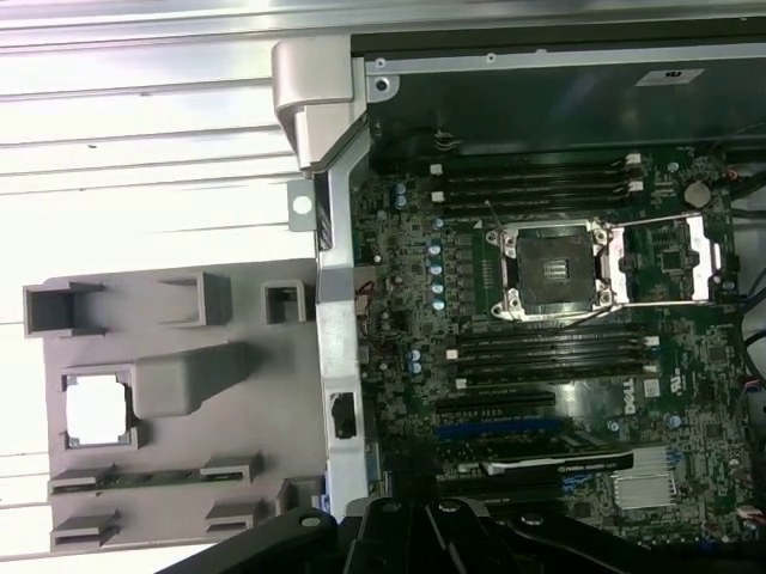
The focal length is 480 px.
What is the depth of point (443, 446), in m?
0.341
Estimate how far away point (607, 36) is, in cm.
21.4
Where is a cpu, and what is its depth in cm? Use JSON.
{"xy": [97, 410], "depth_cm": 34.6}
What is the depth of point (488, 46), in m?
0.213
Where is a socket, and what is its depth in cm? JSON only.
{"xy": [557, 269], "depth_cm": 35.8}
